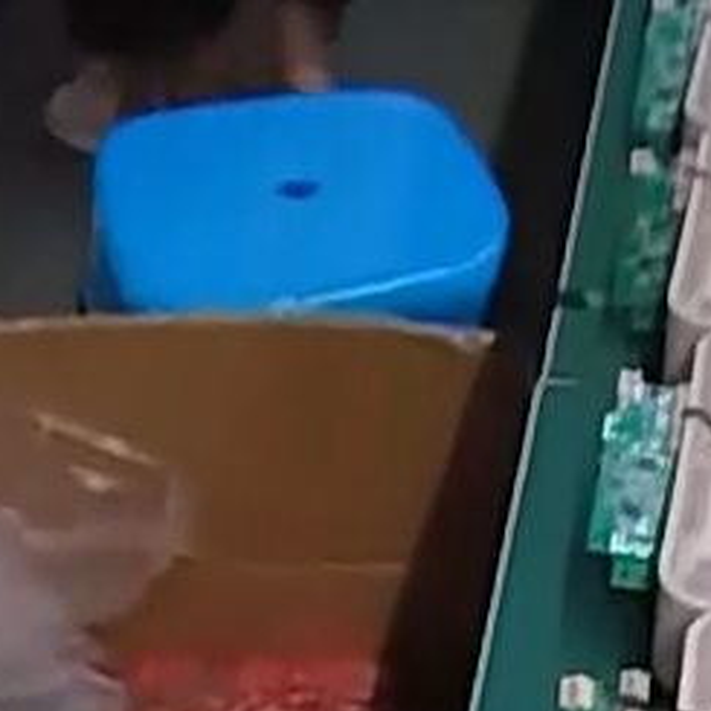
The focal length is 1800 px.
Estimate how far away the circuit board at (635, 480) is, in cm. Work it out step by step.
Opposite edges: (642, 373), (612, 588)
True size ≈ 6.4 cm
Size in the image = √((642 − 612)² + (588 − 373)²) = 217 px
Depth = focal length × true size ÷ size in the image = 1800 × 6.4 ÷ 217 = 53.1 cm
